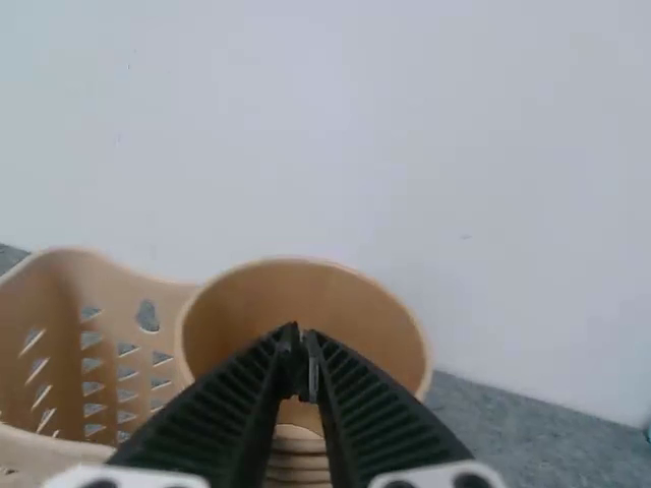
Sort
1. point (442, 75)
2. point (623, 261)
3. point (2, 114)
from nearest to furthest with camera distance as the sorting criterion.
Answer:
point (442, 75), point (623, 261), point (2, 114)

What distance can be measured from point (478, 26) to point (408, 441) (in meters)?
0.290

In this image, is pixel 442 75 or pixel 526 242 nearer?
pixel 442 75

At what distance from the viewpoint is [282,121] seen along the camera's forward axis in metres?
0.365

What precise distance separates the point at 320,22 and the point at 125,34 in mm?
157

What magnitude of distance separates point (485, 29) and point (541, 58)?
41mm

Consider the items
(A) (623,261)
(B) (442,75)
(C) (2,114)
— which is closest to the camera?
(B) (442,75)

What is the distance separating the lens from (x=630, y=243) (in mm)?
356

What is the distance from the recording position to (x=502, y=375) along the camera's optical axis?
17.96 inches

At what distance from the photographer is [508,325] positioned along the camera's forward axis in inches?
16.66

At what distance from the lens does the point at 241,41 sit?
1.113ft

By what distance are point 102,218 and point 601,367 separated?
0.502 meters

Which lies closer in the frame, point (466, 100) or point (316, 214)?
point (466, 100)

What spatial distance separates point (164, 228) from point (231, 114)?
0.147 m

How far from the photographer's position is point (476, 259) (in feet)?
1.290

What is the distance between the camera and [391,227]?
39.5cm

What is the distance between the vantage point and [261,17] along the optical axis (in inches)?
12.89

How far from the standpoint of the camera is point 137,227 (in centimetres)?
45.8

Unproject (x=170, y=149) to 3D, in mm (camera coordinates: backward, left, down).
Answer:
(-403, 145, -83)

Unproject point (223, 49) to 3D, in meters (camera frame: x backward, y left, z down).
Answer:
(-0.345, 0.084, -0.146)

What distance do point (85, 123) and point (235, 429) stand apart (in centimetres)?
40.5

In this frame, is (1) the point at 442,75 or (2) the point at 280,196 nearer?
(1) the point at 442,75

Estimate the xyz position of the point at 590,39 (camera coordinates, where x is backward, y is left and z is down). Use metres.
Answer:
(-0.291, -0.161, -0.130)
